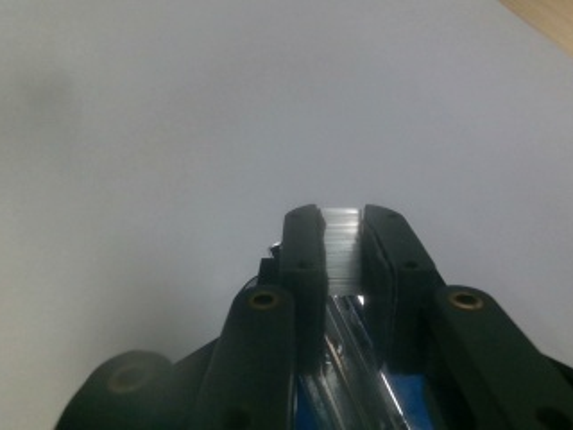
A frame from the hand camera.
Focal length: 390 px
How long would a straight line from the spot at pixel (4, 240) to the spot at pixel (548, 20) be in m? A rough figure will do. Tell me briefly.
Roughly 0.38 m.
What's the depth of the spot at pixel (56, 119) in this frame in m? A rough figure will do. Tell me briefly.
Approximately 0.24 m.
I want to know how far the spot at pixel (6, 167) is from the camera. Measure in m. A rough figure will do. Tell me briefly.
0.22 m.
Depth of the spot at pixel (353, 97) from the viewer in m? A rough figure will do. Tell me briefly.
The depth is 0.22 m.
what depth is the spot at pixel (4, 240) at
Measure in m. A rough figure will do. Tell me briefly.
That's 0.19 m.
